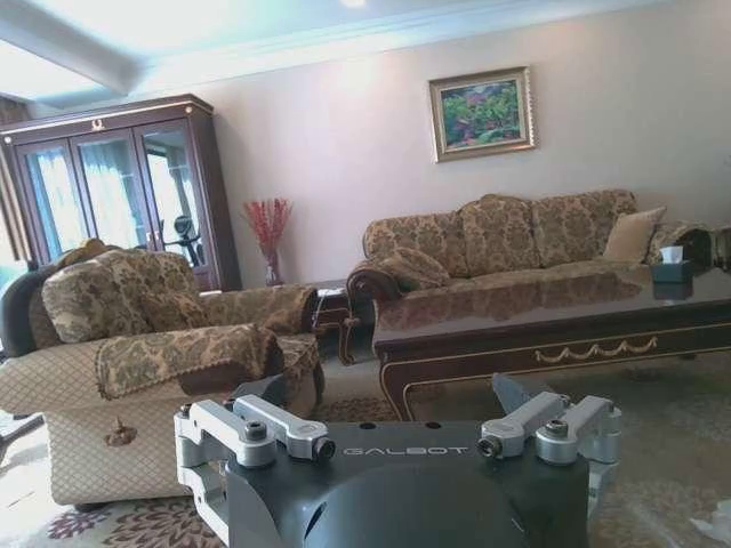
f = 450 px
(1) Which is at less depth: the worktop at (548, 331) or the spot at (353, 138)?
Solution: The worktop at (548, 331) is in front.
